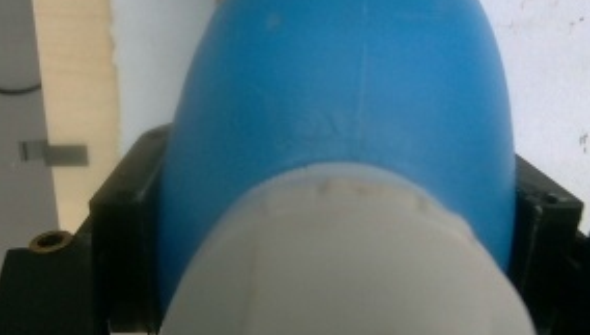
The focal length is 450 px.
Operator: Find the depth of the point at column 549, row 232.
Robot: 7.8cm
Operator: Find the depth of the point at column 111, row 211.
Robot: 7.2cm
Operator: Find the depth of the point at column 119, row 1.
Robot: 38.5cm
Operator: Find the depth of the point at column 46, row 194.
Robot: 118.2cm
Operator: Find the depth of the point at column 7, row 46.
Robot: 108.6cm
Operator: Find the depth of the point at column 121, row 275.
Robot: 7.6cm
